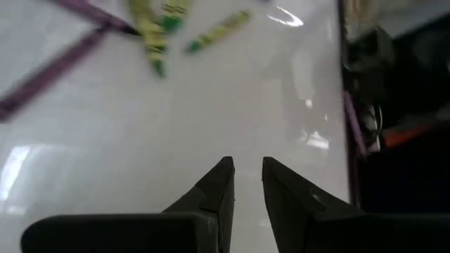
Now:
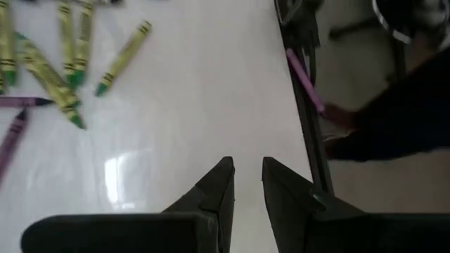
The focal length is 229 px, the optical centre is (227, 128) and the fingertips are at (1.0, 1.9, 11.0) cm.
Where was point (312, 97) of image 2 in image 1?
[358, 140]
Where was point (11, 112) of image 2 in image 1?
[89, 23]
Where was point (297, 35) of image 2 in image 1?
[360, 83]
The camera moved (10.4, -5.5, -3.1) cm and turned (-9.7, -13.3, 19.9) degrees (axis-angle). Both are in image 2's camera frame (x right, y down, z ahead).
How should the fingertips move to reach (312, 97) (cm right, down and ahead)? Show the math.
Same point in image 1: (358, 140)
Lens distortion: small
Corrected for the turn = (358, 140) rotated by (9.7, 13.3, -19.9) degrees = (433, 34)
Disparity in x = 433 - 312 = 121 px
Pixels from centre = 433 - 227 = 206 px
Depth = (focal length · move right - pixels from centre · move ahead) / disparity = (229 · 10.4 - 206 · (-3.1)) / 121 = (2381.6 - (-638.6)) / 121 = 3020.2 / 121 = 25.0 cm
Right of the camera ≈ 9.4 cm
Down from the camera ≈ -3.5 cm
From the fingertips = (right, down, depth) - fingertips = (9.4, -3.5, 25.0) - (1.0, 1.9, 11.0) = (8.4, -5.4, 14.0) cm
Would closing now pinch that exact spot? no
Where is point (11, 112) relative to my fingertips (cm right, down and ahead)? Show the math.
Same point in image 1: (89, 23)
Lens distortion: small
Corrected for the turn = (89, 23) rotated by (9.7, 13.3, -19.9) degrees = (115, 33)
Disparity in x = 115 - 11 = 104 px
Pixels from centre = 115 - 227 = -112 px
Depth = (focal length · move right - pixels from centre · move ahead) / disparity = (229 · 10.4 - (-112) · (-3.1)) / 104 = (2381.6 - 347.2) / 104 = 2034.4 / 104 = 19.6 cm
Right of the camera ≈ -18.8 cm
Down from the camera ≈ -1.4 cm
From the fingertips = (right, down, depth) - fingertips = (-18.8, -1.4, 19.6) - (1.0, 1.9, 11.0) = (-19.8, -3.3, 8.6) cm
Would closing now pinch that exact spot? no
